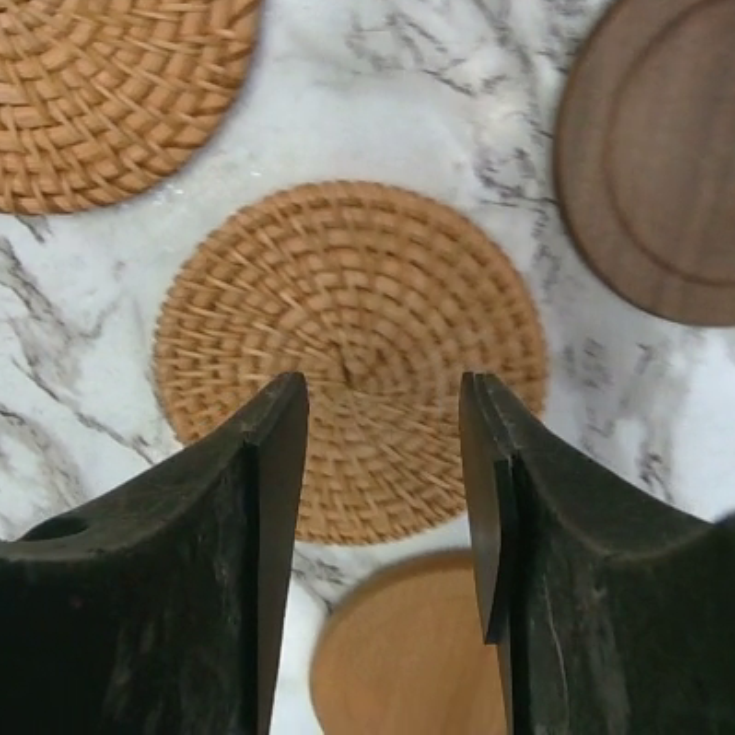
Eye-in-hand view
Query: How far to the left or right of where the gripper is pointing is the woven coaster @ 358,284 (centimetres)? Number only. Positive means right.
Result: -0.7
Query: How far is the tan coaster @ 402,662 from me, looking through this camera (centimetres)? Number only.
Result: 21.1
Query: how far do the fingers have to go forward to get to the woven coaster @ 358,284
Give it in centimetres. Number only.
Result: 3.2
